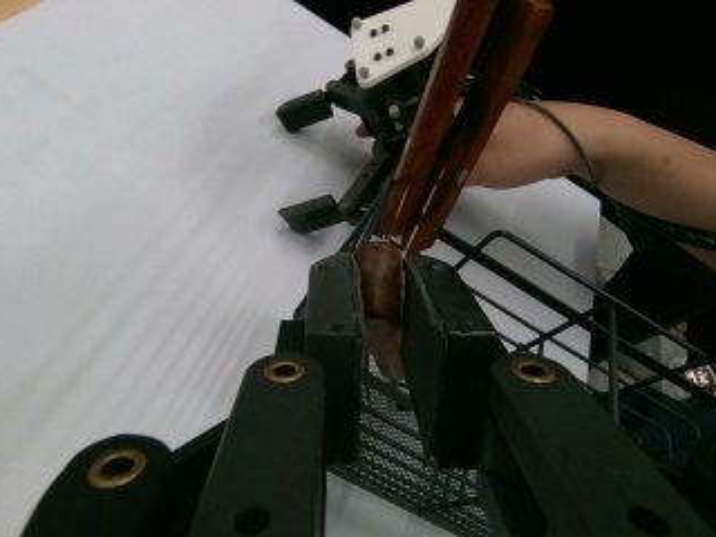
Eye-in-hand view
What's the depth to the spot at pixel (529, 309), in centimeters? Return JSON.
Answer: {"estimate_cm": 40.2}
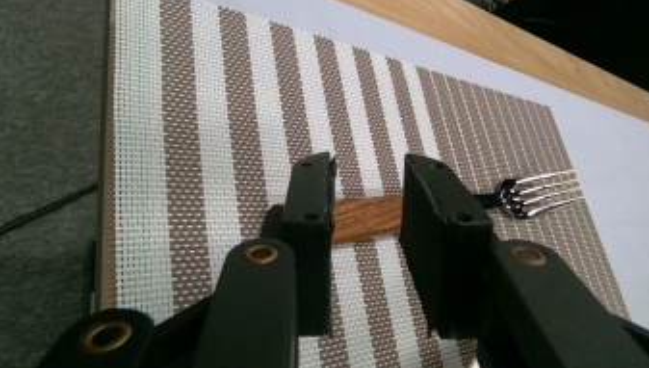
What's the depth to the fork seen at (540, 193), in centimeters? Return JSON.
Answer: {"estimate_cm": 25.2}
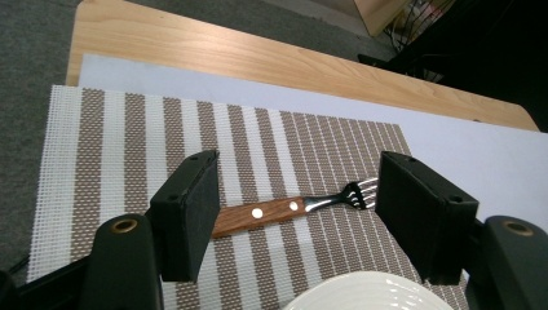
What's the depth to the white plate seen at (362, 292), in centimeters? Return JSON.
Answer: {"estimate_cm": 14.9}
